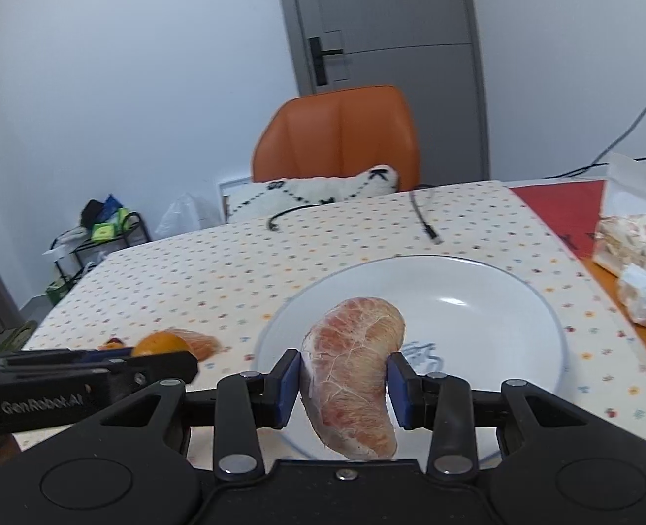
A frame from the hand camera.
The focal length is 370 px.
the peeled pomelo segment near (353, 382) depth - 12 cm.
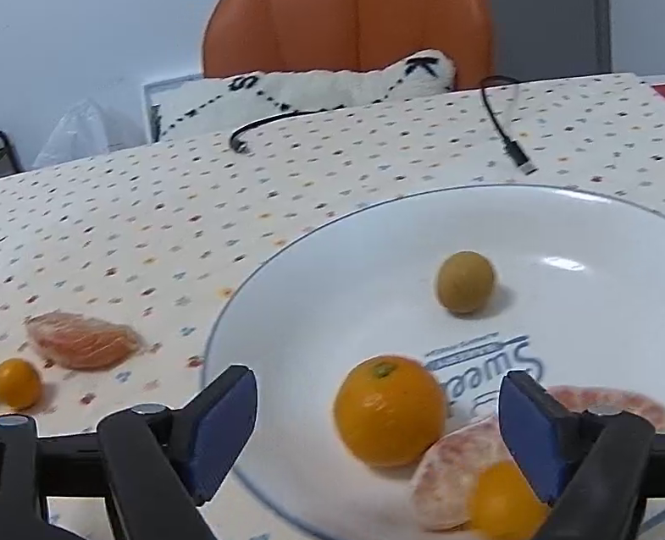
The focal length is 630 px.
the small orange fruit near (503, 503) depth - 16 cm.
